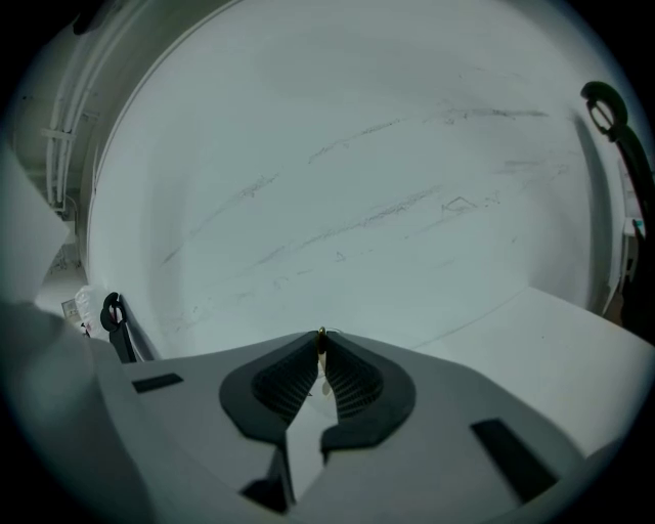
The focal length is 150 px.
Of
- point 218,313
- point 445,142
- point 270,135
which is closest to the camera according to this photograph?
point 445,142

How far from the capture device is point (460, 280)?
0.17 metres

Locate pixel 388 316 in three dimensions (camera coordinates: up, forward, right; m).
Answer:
(-0.081, 0.199, 0.085)

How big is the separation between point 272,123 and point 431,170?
0.771 ft

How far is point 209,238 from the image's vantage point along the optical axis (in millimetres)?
231

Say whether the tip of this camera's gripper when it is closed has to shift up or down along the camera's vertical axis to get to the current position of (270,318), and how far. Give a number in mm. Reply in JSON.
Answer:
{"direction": "down", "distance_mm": 44}

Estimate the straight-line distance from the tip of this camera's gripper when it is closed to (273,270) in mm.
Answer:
136

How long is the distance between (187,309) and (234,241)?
0.766 feet

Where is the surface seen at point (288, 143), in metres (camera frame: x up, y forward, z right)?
(0.161, 0.184, -0.055)

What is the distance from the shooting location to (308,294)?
21.3cm

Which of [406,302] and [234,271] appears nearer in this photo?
[406,302]

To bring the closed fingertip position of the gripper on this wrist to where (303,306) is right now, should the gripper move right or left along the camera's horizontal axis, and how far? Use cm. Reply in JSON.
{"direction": "left", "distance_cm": 2.8}

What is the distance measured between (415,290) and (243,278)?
255mm

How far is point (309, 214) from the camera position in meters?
0.20

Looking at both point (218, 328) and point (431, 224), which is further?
point (218, 328)

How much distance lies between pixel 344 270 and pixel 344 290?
27mm

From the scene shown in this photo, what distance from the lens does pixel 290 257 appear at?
8.25 inches

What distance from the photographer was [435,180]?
0.531 feet

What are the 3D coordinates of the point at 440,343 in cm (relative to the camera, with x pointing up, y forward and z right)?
(-13.1, 18.9, 17.4)

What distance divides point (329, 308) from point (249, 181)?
0.22m

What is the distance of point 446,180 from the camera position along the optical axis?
159 mm

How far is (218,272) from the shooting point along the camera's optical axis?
0.24 metres

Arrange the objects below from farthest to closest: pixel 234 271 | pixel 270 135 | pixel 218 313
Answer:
pixel 218 313, pixel 234 271, pixel 270 135

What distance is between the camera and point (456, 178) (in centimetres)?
15.5

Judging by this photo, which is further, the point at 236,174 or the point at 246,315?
the point at 246,315

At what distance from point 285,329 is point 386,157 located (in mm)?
286

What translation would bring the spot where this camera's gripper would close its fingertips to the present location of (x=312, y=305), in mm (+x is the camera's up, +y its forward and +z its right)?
(-14, 108, -14)
